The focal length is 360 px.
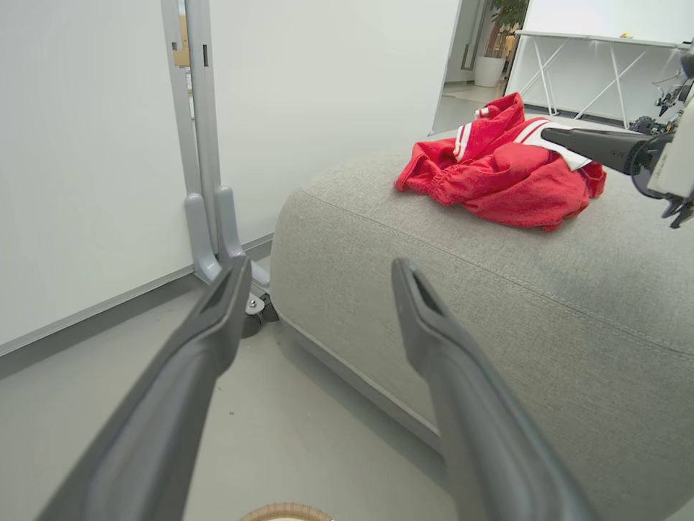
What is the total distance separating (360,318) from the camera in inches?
18.39

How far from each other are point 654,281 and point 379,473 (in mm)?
404

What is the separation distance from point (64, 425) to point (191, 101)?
22.61 inches

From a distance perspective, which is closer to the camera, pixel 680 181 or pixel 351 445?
pixel 680 181

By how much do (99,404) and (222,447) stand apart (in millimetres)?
219

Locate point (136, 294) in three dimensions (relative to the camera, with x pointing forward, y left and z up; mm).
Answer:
(664, 415, -67)

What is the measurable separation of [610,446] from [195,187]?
27.98 inches

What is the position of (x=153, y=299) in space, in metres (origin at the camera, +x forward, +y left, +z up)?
(0.746, 0.426, -0.086)

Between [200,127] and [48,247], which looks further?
[200,127]

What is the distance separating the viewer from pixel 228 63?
62.4cm

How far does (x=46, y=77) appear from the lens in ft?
1.383

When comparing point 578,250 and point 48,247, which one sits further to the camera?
point 48,247

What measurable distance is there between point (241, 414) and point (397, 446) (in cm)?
24.5

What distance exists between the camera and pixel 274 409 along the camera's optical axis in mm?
570

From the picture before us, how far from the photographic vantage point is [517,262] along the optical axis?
1.235 feet

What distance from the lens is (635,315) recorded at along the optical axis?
1.081 feet

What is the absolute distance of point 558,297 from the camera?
0.350 metres

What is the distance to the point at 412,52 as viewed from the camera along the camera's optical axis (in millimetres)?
1090

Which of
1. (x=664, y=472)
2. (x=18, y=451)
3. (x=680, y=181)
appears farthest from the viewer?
(x=18, y=451)

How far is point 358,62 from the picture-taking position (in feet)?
3.002

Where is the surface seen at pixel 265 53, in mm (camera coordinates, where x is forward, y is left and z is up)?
(679, 161, 416)

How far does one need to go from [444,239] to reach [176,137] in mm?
503

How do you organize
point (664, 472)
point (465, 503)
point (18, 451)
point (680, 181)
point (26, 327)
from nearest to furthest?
point (465, 503)
point (680, 181)
point (664, 472)
point (18, 451)
point (26, 327)
